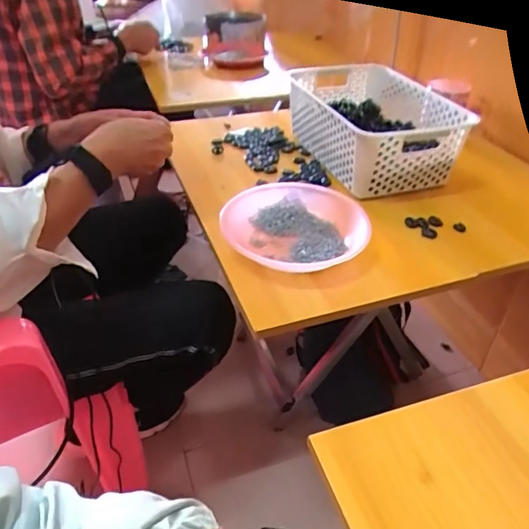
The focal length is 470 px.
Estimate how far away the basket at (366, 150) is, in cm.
79.8
